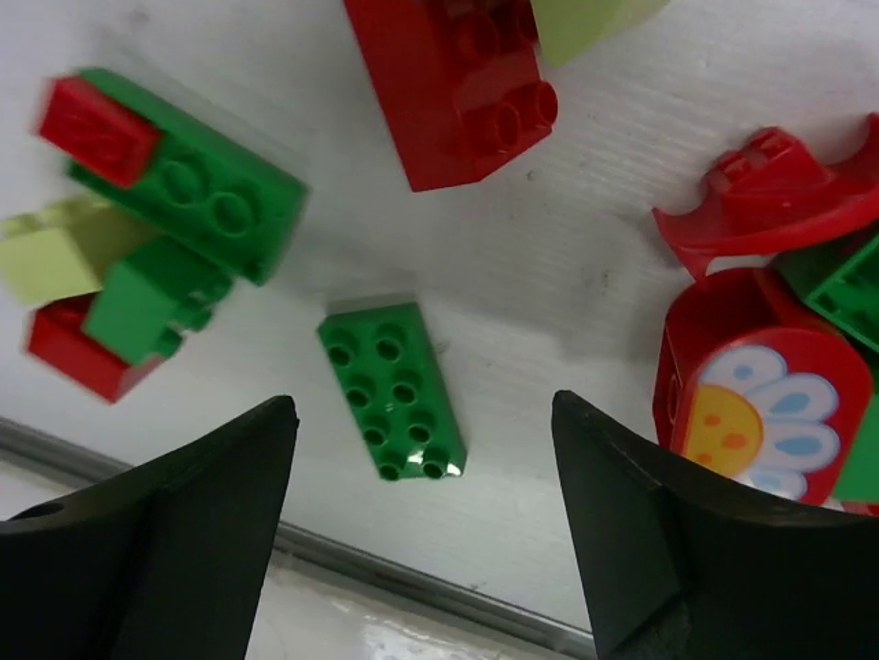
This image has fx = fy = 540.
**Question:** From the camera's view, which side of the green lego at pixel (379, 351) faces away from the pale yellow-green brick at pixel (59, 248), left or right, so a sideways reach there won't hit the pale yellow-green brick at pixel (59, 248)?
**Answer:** right

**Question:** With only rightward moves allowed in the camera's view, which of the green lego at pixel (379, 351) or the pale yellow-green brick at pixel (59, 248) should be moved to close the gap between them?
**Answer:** the pale yellow-green brick

